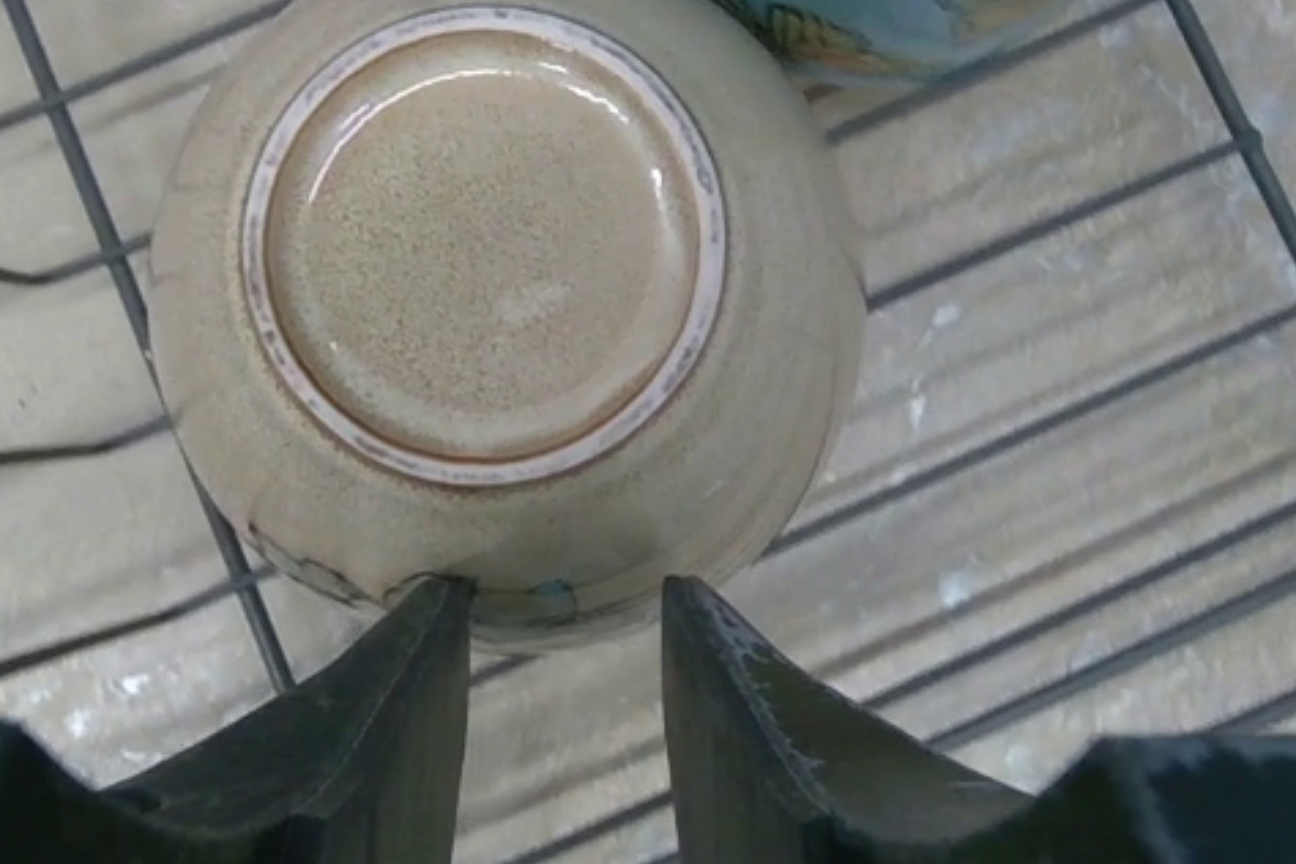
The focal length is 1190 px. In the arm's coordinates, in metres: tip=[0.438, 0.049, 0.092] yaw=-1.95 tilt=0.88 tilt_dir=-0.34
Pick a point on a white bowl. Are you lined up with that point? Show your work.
White bowl: at (509, 266)
Where the gripper would land if lowered straight down: (557, 602)
Offset right in the image ≈ -0.005 m
Offset up in the image ≈ 0.040 m
Image right, in the arm's axes = (cos(yaw), sin(yaw)) = (cos(-1.95), sin(-1.95)) = (-0.370, -0.929)
Image up, in the arm's axes = (-sin(yaw), cos(yaw)) = (0.929, -0.370)
Move = offset right × image right + offset up × image up = -0.005 × (-0.370, -0.929) + 0.040 × (0.929, -0.370) = (0.039, -0.010) m
Goal = tip + move = (0.438, 0.049) + (0.039, -0.010) = (0.477, 0.039) m
Length of the move = √(0.039² + (-0.010)²) = 0.040 m
Lined up (within 0.02 m)? 0.040 ≥ 0.02, so no
